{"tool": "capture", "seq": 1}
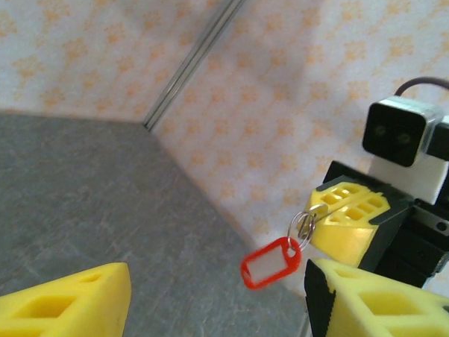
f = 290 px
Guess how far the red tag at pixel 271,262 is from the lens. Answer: 17.6cm.
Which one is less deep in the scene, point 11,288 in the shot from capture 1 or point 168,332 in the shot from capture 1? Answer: Point 11,288 in the shot from capture 1.
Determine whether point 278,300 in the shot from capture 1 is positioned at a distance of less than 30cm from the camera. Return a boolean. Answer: False
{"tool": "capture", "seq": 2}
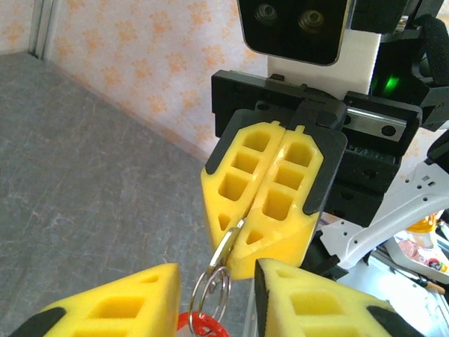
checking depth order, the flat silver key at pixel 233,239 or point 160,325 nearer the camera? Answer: Point 160,325.
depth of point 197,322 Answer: 10.1cm.
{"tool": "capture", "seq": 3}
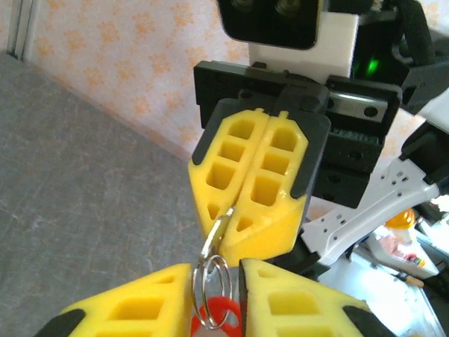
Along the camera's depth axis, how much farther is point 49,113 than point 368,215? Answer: 16.6cm.
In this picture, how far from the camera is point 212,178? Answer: 12.9cm.
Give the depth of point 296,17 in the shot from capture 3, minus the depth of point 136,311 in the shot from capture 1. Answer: -32.0cm.
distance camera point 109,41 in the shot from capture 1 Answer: 63.6cm.
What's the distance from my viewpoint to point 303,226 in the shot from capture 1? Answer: 18.5cm.
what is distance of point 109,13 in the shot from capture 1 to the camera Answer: 58.8cm.
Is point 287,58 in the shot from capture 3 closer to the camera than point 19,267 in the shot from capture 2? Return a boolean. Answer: True
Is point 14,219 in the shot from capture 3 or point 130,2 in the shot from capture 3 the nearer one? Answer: Point 14,219 in the shot from capture 3.
